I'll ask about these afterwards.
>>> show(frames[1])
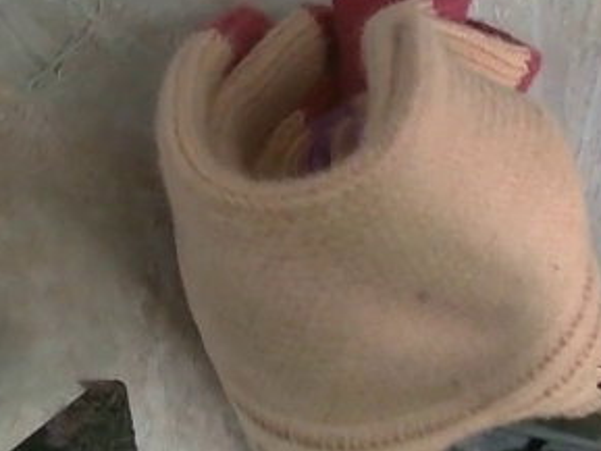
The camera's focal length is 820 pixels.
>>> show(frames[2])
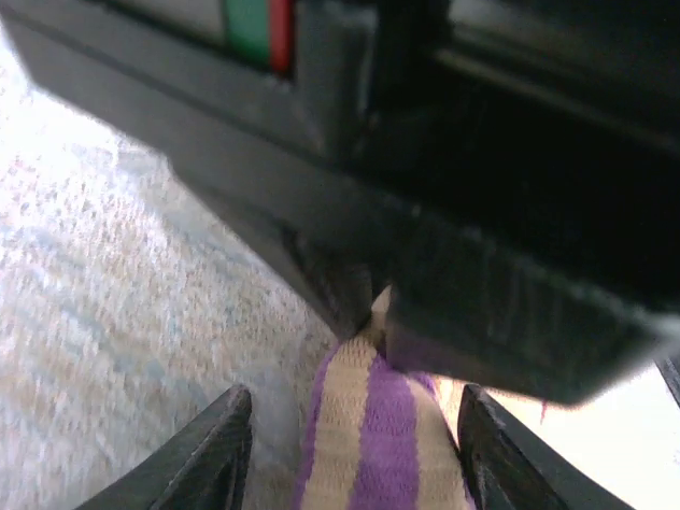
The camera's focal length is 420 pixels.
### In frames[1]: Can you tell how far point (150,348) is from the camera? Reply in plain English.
The estimated depth of point (150,348) from the camera is 12.6 cm.

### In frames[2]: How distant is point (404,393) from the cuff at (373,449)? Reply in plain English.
Point (404,393) lies at a distance from the cuff at (373,449) of about 1.4 cm.

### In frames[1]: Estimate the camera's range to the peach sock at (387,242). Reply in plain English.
The peach sock at (387,242) appears at a camera distance of 9.5 cm.

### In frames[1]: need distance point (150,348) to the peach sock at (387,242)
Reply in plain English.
The Euclidean distance from point (150,348) to the peach sock at (387,242) measures 4.8 cm.

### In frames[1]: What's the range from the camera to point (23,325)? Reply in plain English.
From the lens, point (23,325) is about 11.1 cm away.

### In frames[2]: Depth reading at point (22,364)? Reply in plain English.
As far as I can tell, point (22,364) is 8.0 cm from the camera.

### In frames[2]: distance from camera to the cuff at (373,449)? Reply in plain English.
The range from the camera to the cuff at (373,449) is 9.6 cm.

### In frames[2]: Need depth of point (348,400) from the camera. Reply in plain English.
Point (348,400) appears at a camera distance of 10.1 cm.

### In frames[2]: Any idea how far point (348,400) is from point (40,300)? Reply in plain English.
The direct distance between point (348,400) and point (40,300) works out to 7.0 cm.

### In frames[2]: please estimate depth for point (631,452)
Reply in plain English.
Seen from the camera, point (631,452) lies at a depth of 20.4 cm.

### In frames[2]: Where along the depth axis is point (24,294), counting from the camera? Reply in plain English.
The distance between the lens and point (24,294) is 8.4 cm.

